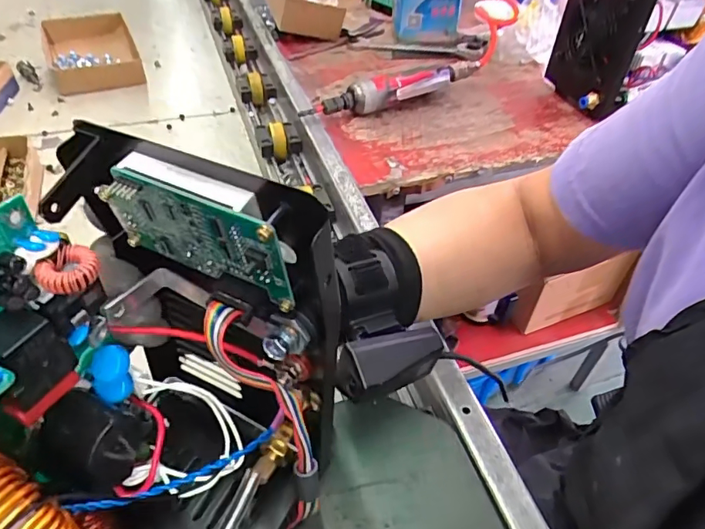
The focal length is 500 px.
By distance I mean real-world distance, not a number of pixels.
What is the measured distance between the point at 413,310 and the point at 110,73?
68.7 centimetres

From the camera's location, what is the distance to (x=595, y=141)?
0.30 metres

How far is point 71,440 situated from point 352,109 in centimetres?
49.6

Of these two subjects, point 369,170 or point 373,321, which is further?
point 369,170

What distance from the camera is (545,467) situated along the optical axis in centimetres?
40.3

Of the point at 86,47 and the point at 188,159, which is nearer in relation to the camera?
the point at 188,159

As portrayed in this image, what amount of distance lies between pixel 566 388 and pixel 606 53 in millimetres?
874

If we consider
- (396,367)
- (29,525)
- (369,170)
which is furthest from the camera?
(369,170)

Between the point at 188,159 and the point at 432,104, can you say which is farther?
the point at 432,104

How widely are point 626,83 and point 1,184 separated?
2.555ft

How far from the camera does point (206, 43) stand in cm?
96.5

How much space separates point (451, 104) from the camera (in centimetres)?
66.3

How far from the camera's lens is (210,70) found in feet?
2.80

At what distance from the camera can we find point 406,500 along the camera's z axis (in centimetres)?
30.3

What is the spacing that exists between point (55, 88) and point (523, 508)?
0.86m

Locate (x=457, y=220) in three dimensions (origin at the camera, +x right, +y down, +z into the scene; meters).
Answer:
(0.072, -0.030, 0.347)

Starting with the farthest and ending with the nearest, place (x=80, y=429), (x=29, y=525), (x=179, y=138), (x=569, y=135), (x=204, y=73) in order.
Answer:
(x=204, y=73)
(x=179, y=138)
(x=569, y=135)
(x=80, y=429)
(x=29, y=525)

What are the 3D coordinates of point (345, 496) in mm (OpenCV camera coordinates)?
(-4, 139, 301)

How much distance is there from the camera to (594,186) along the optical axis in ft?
0.97

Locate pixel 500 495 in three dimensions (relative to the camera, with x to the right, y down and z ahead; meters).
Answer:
(0.091, 0.142, 0.310)

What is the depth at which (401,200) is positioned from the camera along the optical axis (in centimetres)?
57.1

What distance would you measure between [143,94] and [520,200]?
2.228 ft

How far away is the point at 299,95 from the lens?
0.65 meters
